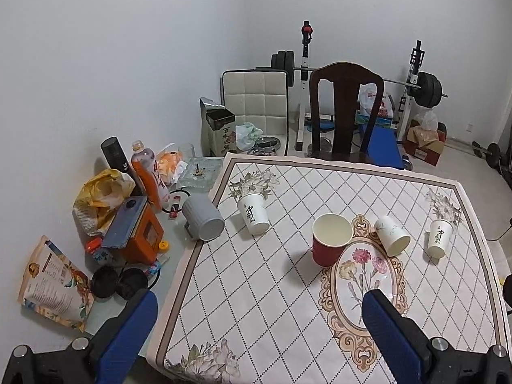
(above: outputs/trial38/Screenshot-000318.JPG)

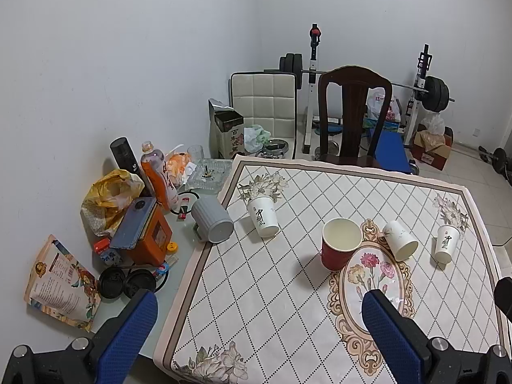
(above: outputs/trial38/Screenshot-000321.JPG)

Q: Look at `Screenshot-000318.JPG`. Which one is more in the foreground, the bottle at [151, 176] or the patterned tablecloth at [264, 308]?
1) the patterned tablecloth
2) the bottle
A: 1
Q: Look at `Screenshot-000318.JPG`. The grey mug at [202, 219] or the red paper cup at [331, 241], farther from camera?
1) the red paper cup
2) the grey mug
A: 2
